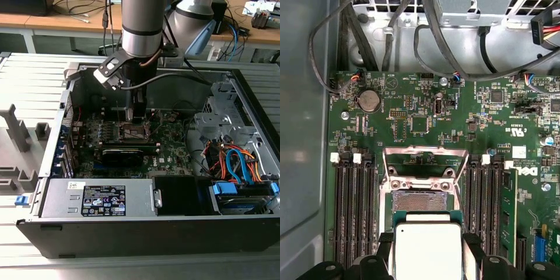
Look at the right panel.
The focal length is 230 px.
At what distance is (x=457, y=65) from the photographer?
189 millimetres

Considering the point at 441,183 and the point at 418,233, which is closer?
the point at 418,233

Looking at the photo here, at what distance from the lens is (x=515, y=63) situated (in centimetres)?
24.2

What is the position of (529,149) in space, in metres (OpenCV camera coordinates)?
(0.105, 0.009, 0.225)

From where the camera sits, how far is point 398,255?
14.2cm

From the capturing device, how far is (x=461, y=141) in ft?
0.73

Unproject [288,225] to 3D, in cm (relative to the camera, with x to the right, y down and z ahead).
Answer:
(-9.3, 6.0, 15.6)

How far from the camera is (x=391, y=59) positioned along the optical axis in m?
0.24

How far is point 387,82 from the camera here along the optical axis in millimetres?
224

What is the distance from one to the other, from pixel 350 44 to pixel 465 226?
0.712 ft

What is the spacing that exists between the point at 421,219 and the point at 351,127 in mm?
120

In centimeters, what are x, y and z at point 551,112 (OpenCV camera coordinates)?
(12.8, -2.6, 22.7)

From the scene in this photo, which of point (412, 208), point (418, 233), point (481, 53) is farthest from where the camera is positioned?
point (481, 53)

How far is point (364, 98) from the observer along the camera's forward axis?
21.7cm

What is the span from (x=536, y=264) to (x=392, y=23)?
0.23 m

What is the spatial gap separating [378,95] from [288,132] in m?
0.09

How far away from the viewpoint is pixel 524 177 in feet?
0.73

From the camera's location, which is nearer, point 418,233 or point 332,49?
point 418,233

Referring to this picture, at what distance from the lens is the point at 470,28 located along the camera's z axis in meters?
0.24

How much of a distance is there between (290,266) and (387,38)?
0.725ft

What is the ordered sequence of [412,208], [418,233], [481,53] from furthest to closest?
[481,53]
[412,208]
[418,233]

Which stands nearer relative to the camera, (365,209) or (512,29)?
(365,209)

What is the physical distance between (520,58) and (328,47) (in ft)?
0.64
